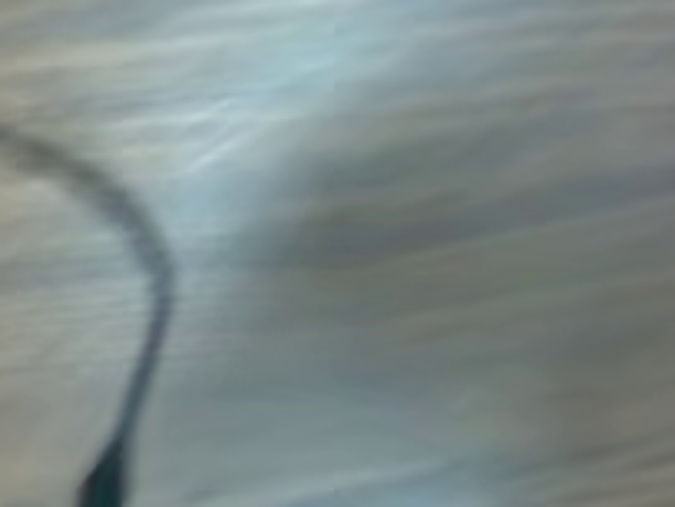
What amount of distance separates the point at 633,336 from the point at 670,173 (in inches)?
2.07

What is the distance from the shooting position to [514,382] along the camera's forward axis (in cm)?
37.6

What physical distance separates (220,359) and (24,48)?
0.13 metres

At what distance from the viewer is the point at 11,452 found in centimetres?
38.2

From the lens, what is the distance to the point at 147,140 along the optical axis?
1.201 feet

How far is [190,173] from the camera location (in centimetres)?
36.7

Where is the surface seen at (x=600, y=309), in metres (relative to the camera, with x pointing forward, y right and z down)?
(0.373, 0.083, 0.019)

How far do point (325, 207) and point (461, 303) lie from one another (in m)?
0.06

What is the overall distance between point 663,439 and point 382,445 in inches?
3.56

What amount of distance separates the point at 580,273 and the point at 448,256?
0.04 meters

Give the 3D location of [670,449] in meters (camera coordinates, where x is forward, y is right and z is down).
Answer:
(0.379, 0.107, 0.065)

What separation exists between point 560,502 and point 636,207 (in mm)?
101

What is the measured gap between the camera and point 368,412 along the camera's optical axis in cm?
37.8

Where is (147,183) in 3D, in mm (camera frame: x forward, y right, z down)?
(368, -66, -24)

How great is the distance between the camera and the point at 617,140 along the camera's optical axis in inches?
14.38

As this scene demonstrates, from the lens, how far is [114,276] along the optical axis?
0.37 meters

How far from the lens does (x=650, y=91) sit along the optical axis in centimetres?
36.3

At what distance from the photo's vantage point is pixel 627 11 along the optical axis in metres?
0.36
